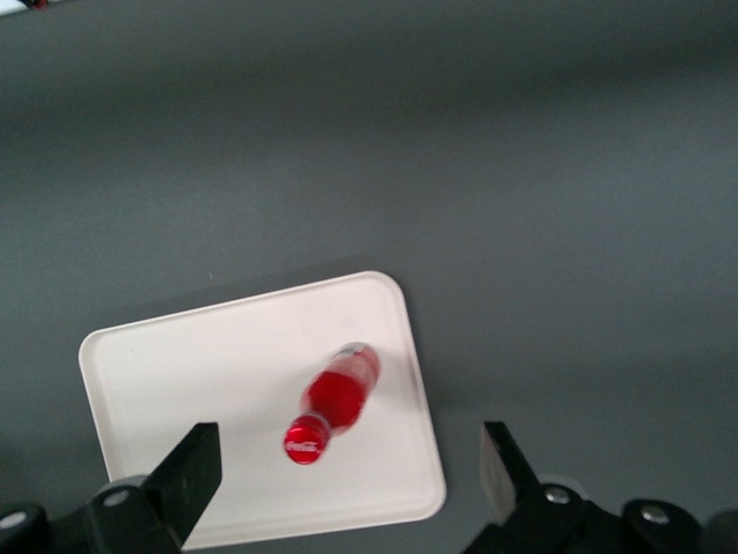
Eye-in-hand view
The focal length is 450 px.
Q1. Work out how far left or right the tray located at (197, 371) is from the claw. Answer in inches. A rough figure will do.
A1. 7 left

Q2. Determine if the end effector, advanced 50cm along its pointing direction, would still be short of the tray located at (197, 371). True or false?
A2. false

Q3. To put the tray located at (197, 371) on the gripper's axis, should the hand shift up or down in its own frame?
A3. down

